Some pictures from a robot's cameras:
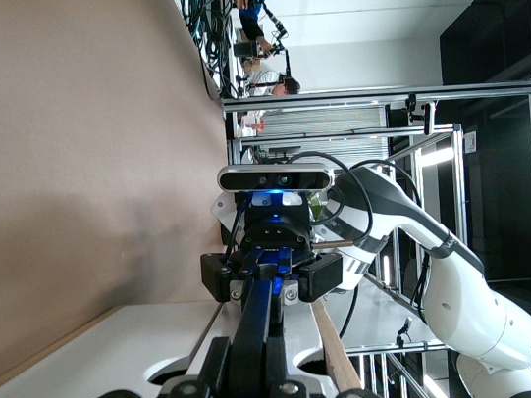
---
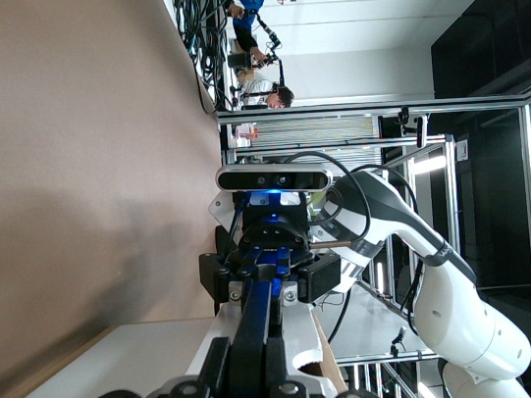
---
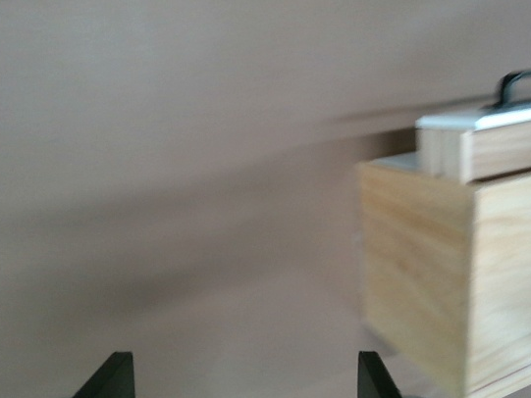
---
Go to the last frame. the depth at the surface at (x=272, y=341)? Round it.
52 centimeters
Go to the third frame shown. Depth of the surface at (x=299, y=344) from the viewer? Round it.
54 centimeters
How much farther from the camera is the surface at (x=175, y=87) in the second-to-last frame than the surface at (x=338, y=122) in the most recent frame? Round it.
34 centimeters
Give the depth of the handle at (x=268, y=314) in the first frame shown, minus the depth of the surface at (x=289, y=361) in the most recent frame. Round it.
-36 centimeters
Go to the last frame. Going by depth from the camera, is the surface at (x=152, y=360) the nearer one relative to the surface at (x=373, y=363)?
nope
